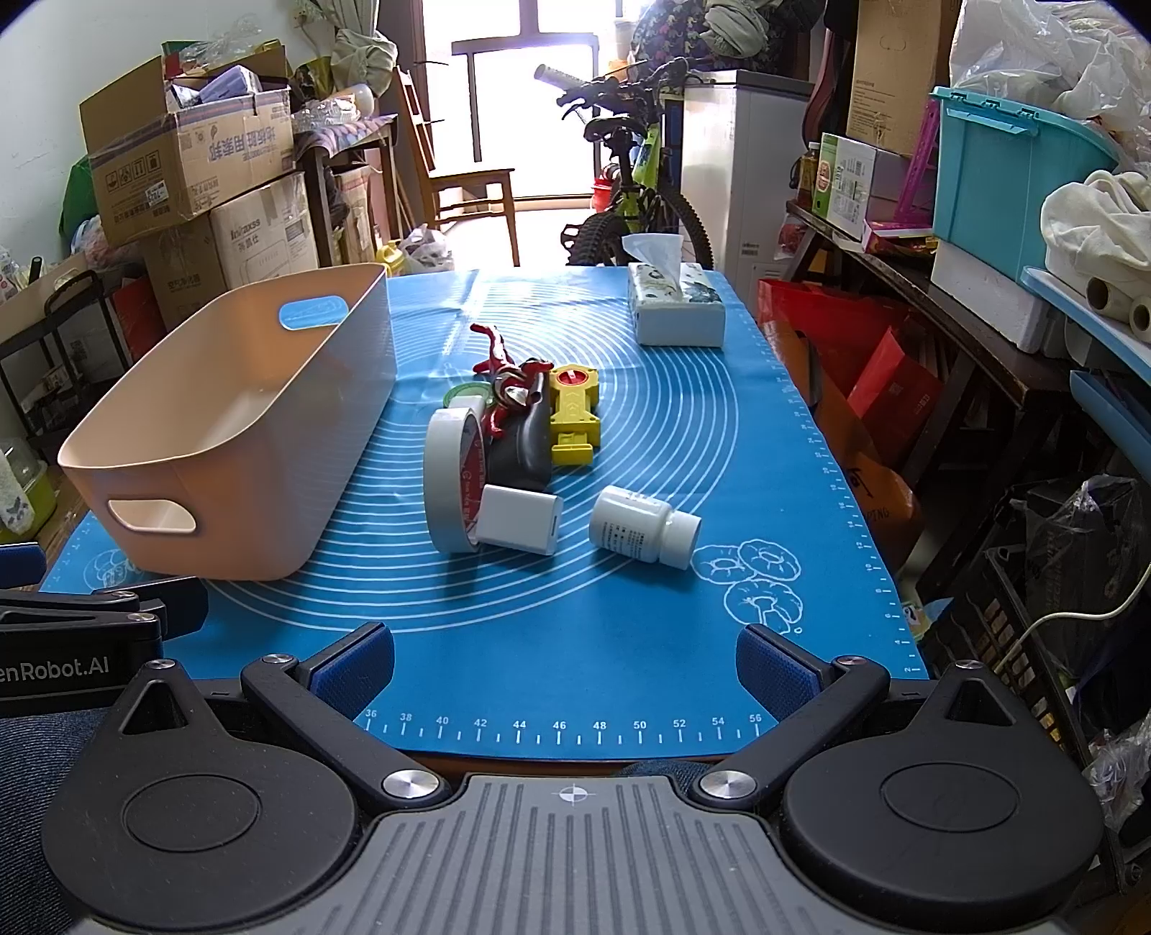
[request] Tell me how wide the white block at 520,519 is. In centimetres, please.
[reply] 4.7 cm.
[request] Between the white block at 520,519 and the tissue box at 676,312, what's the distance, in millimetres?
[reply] 303 mm.
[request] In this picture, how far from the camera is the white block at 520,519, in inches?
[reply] 12.2 in.
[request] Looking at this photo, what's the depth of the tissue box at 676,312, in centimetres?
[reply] 49.7 cm.
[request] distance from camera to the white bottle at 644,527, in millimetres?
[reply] 298 mm.
